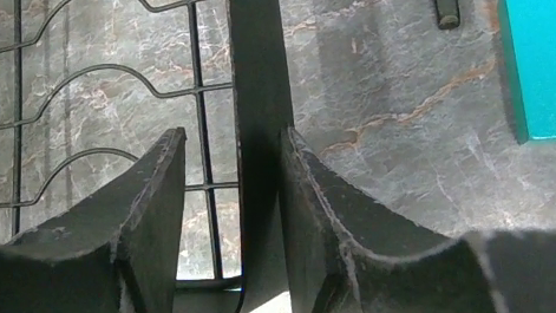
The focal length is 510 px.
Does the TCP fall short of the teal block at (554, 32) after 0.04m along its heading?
no

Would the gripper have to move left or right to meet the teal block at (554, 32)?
right

